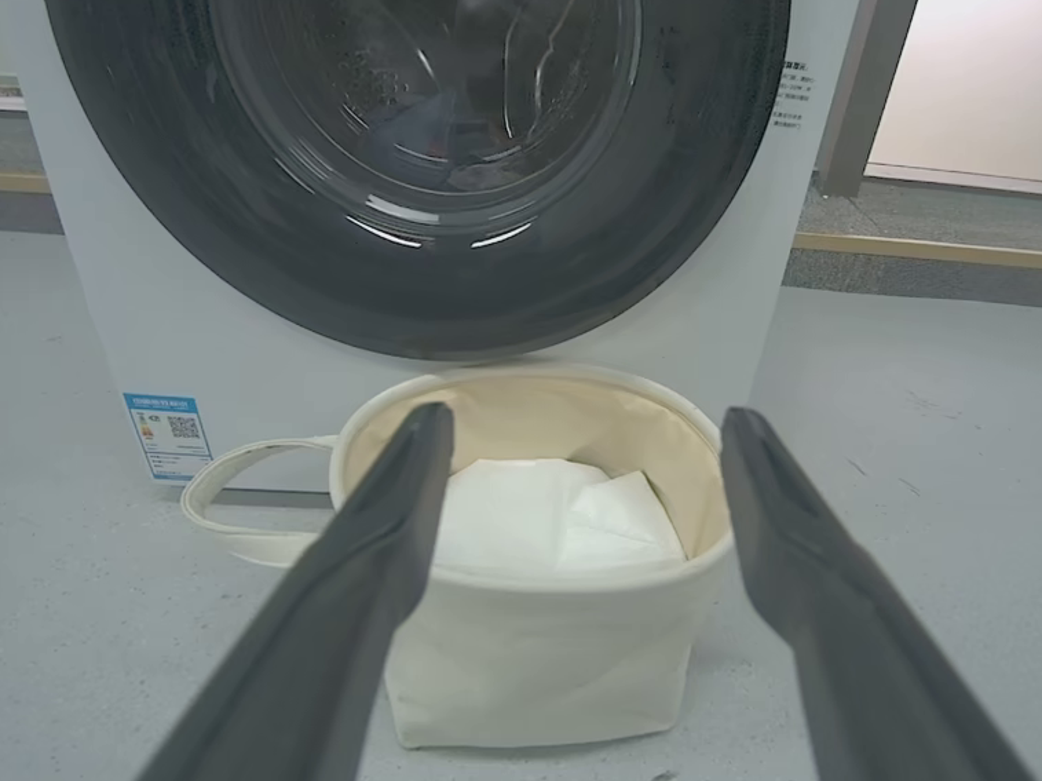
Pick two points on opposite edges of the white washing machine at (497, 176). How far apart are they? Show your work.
True span ≈ 60.5 cm
Opposite edges: (48, 176), (808, 176)
Span in pixels = 808 - 48 = 760 px
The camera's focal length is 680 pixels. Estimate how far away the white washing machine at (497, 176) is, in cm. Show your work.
Distance = focal length · true span / span in pixels = 680 · 60.5 / 760 = 54.1 cm
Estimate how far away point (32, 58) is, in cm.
47.7
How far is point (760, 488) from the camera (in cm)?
7.9
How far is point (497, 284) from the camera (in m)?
0.558
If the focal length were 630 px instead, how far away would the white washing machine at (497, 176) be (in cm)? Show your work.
Distance = focal length · true span / span in pixels = 630 · 60.5 / 760 = 50.2 cm
